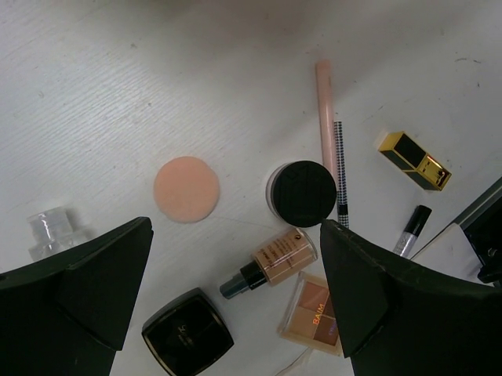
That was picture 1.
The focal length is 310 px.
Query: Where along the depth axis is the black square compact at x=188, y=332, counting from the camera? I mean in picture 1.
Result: 27.6 cm
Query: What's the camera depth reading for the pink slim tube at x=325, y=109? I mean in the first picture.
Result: 30.6 cm
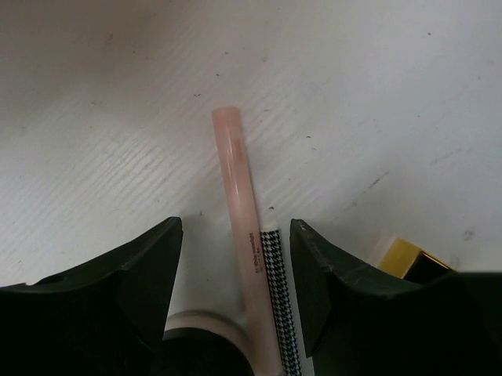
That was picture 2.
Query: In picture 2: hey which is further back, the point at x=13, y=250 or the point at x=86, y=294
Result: The point at x=13, y=250
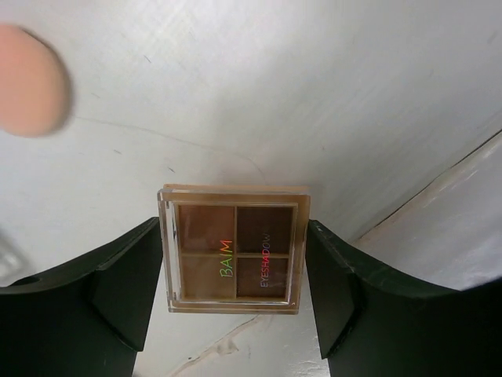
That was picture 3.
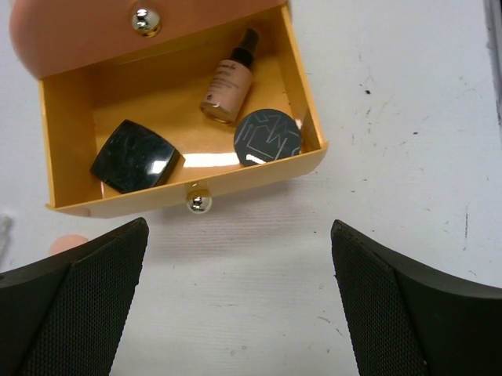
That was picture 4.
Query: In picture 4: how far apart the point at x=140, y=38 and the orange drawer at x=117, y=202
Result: 13.1 cm
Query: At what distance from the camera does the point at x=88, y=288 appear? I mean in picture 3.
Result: 7.9 cm
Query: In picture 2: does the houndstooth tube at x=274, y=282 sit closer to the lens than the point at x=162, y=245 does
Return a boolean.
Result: False
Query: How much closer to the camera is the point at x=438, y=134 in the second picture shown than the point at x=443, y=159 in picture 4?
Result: 24.4 cm
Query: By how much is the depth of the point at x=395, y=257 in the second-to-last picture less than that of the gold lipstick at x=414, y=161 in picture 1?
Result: 12.2 cm
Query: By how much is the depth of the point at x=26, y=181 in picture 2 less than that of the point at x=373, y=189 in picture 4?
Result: 23.1 cm
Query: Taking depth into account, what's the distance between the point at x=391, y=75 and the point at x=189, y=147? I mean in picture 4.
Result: 29.4 cm
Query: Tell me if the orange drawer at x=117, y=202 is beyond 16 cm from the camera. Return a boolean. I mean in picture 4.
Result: True
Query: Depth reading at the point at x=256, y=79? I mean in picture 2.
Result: 14.9 cm
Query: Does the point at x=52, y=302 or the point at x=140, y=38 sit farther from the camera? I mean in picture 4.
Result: The point at x=140, y=38
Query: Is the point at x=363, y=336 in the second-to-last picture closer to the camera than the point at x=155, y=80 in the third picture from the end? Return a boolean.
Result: True
